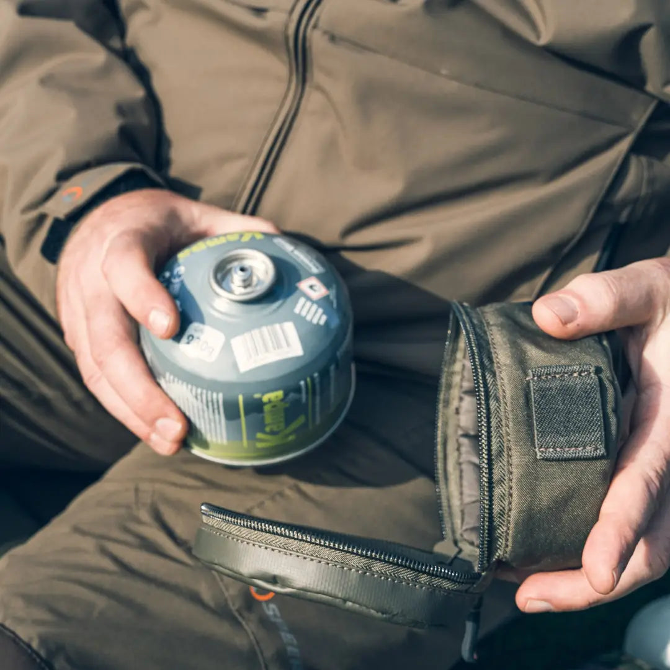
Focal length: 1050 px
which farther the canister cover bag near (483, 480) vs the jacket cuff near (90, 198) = the jacket cuff
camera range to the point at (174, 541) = 543 mm
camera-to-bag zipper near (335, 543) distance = 454 mm
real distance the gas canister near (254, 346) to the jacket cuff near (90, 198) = 153 mm
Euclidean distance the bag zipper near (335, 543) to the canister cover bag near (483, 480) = 76 mm
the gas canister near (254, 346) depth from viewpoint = 517 mm
